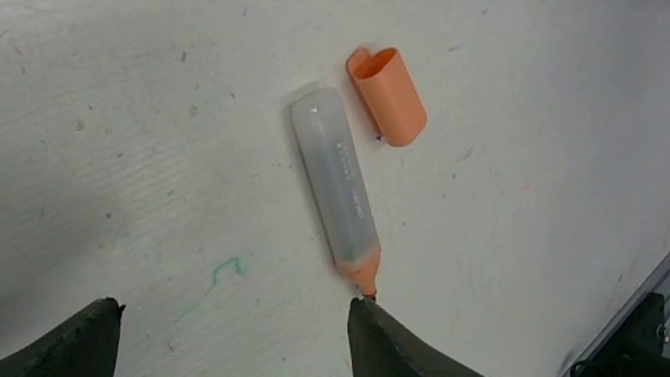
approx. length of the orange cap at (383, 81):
45 mm.
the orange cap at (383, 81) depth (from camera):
239 mm.
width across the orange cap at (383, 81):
23 mm.
